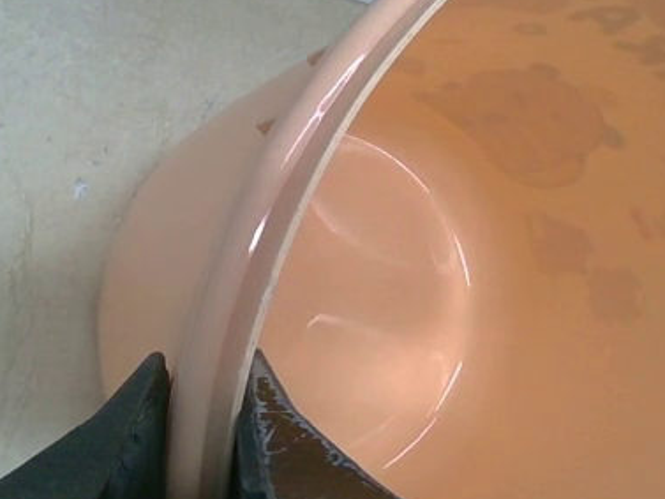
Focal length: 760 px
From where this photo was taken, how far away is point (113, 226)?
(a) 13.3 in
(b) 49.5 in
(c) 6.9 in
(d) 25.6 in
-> a
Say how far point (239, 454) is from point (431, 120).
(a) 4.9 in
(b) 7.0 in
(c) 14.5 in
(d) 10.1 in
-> b
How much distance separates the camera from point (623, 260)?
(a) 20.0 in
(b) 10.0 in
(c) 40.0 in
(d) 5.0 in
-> b
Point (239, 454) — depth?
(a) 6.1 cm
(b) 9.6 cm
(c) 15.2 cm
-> b
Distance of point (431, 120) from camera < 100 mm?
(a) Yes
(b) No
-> b
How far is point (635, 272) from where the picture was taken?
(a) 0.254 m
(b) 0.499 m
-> a
